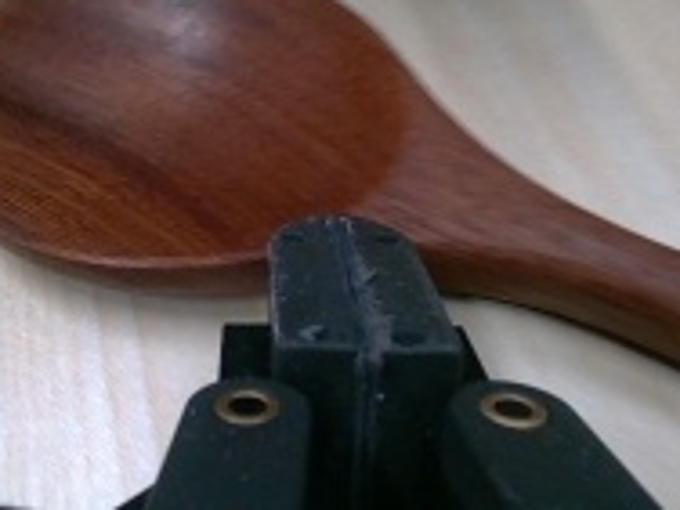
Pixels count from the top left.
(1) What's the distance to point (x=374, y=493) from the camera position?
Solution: Approx. 8 cm
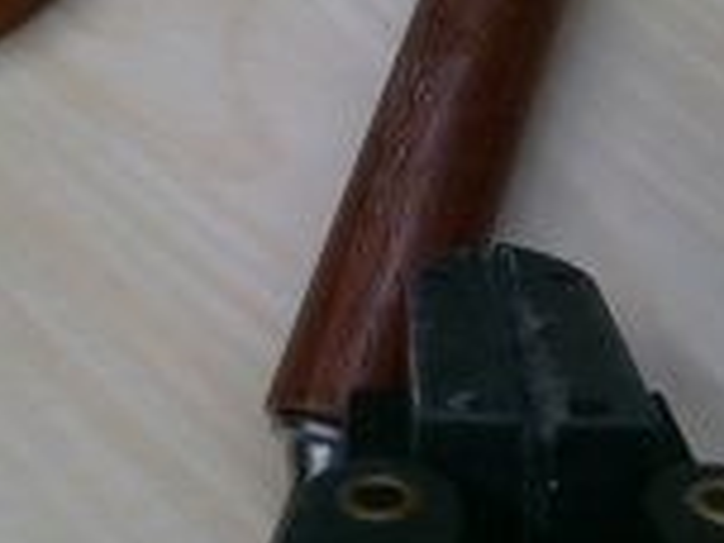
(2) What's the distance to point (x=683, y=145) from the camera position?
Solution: Approx. 13 cm
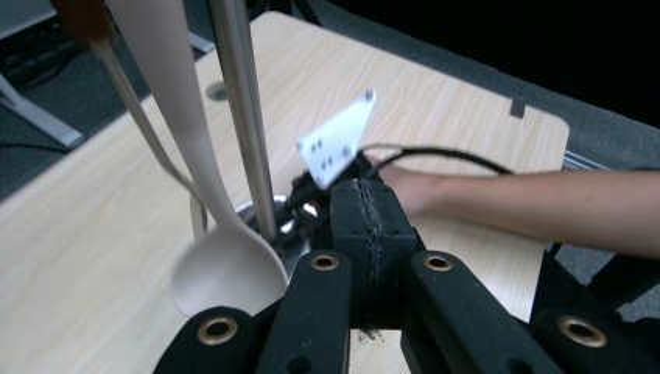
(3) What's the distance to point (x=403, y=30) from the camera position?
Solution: Approx. 159 cm
